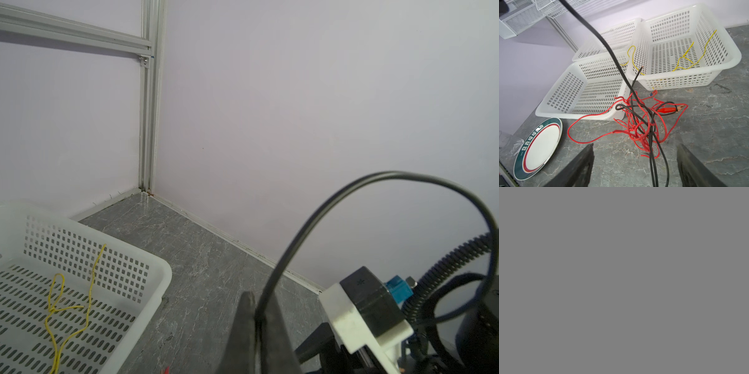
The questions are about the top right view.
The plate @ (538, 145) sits 0.457 metres from the camera.
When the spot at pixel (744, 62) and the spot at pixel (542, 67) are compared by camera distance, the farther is the spot at pixel (542, 67).
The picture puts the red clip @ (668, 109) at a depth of 0.297 metres.
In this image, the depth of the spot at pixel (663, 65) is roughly 0.402 metres.
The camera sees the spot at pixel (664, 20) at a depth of 0.436 metres.
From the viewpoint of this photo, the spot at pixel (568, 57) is 0.864 metres away.
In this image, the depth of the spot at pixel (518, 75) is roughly 0.649 metres.
